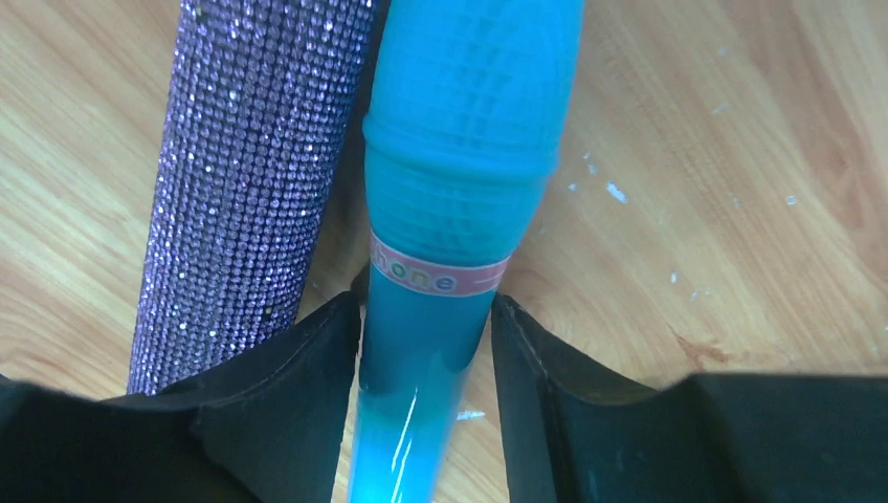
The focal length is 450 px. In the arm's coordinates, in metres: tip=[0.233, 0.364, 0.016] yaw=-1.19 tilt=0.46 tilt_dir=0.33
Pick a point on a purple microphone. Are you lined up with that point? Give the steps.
Purple microphone: pixel (269, 52)
Going straight down, the gripper lands at: (421, 303)
Gap right in the image ≈ -0.027 m
Gap up in the image ≈ 0.077 m
Image right, in the arm's axes = (cos(yaw), sin(yaw)) = (cos(-1.19), sin(-1.19)) = (0.372, -0.928)
Image up, in the arm's axes = (-sin(yaw), cos(yaw)) = (0.928, 0.372)
Move = gap right · image right + gap up · image up = -0.027 · (0.372, -0.928) + 0.077 · (0.928, 0.372) = (0.061, 0.054) m
Target = tip + move = (0.233, 0.364) + (0.061, 0.054) = (0.294, 0.418) m
Length of the move = √(0.061² + 0.054²) = 0.081 m
Lined up (within 0.02 m)? 0.081 ≥ 0.02, so no
